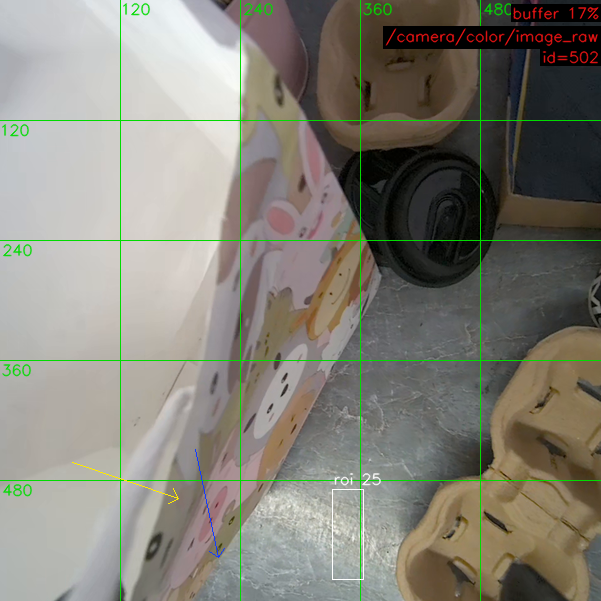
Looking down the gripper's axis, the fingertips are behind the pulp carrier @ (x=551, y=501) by 13.5 centimeters.
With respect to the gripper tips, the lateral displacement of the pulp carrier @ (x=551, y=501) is 15.3 centimeters right.
